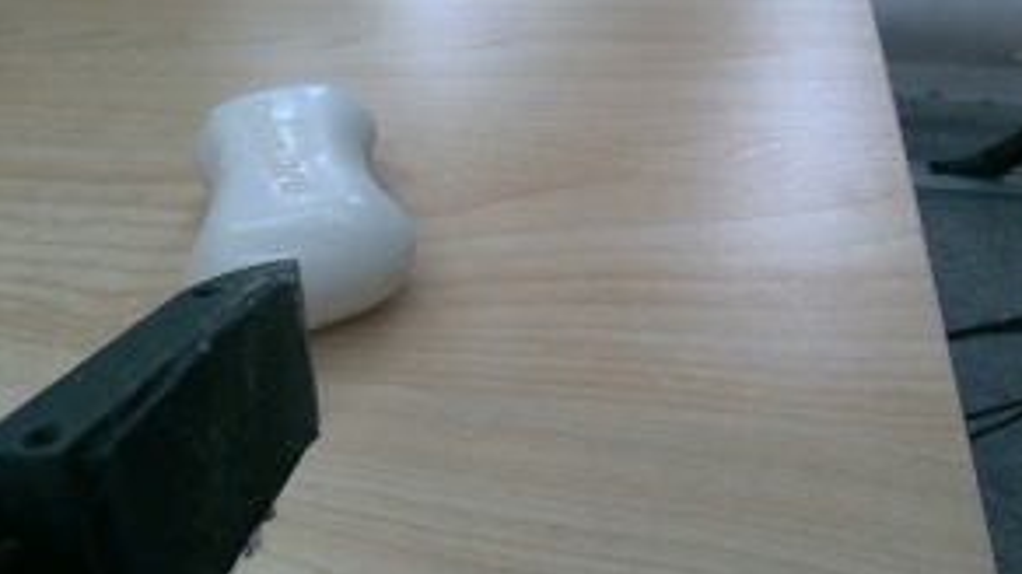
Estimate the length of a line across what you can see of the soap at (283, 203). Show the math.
Actual size: about 4.6 cm
Opposite edges: (210, 198), (402, 212)
Apparent size = sqrt((402 - 210)^2 + (212 - 198)^2) = 193 px
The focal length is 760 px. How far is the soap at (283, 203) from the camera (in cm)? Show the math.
Distance = focal length * actual size / apparent size = 760 * 4.6 / 193 = 18.1 cm
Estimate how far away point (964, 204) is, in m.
1.335
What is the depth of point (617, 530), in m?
0.138
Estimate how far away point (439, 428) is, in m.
0.158
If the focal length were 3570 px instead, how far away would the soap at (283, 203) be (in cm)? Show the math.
Distance = focal length * actual size / apparent size = 3570 * 4.6 / 193 = 85.1 cm
